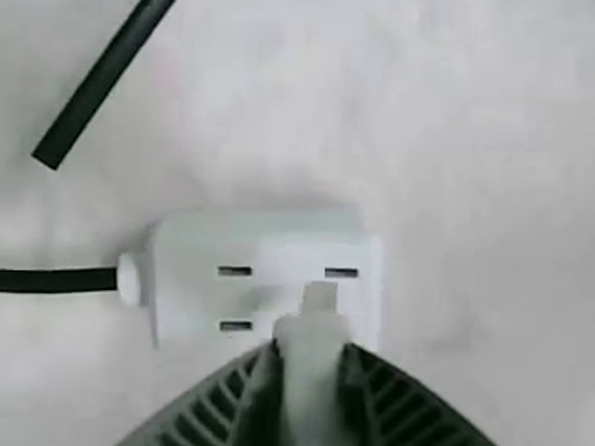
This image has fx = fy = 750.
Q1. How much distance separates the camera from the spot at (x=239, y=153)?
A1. approx. 17.6 centimeters

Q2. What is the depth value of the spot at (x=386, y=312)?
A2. approx. 18.5 centimeters

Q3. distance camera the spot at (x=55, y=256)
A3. approx. 17.8 centimeters

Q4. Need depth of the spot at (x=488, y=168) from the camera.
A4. approx. 17.9 centimeters

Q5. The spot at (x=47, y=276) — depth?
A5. approx. 17.7 centimeters

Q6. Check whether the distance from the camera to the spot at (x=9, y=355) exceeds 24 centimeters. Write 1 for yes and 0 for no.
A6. 0

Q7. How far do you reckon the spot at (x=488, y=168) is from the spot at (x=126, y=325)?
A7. approx. 9.5 centimeters

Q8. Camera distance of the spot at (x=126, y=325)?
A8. approx. 18.2 centimeters

